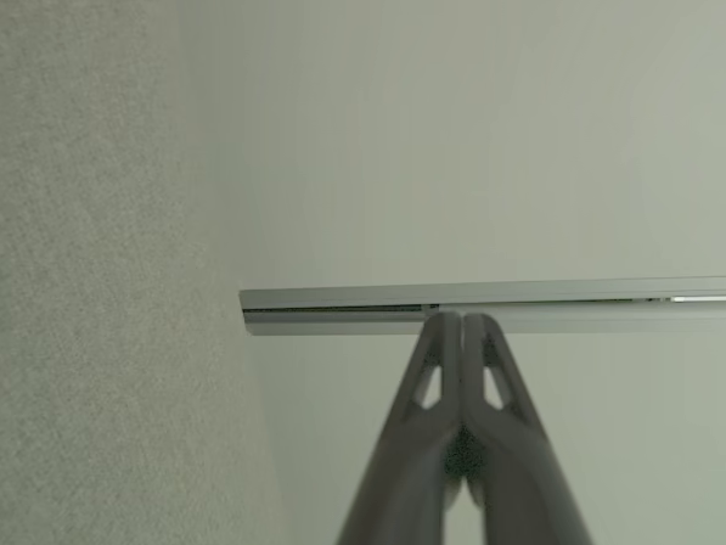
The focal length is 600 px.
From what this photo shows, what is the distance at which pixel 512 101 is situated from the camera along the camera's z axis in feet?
2.093

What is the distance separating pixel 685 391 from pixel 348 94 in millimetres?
560

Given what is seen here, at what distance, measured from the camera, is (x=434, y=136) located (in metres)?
0.669

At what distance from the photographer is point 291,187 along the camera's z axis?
2.370ft

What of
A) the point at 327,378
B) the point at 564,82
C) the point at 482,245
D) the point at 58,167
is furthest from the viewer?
the point at 327,378

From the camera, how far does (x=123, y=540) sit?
27.4 centimetres

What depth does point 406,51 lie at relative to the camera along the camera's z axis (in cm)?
63.9

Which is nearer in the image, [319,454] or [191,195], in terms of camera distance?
[191,195]

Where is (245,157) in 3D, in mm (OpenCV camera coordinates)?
(-130, -130, 717)

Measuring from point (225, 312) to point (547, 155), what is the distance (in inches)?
16.39

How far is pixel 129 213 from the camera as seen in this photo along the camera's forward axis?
11.74 inches

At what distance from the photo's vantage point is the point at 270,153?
0.709m

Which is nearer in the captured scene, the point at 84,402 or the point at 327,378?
the point at 84,402

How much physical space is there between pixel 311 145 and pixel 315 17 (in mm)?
133

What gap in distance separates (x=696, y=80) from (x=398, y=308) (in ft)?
1.433

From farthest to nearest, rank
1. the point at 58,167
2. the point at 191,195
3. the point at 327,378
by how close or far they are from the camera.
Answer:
the point at 327,378, the point at 191,195, the point at 58,167

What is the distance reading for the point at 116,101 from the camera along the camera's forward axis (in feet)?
0.967

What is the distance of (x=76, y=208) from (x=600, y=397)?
0.673 metres

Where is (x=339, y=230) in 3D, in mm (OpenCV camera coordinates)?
(-26, -50, 734)

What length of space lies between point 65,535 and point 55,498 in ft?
0.051

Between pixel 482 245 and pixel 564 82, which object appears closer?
pixel 564 82

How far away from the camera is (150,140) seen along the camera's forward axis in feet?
1.067

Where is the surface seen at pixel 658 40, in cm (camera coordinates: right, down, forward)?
(30.5, -24.4, 58.3)
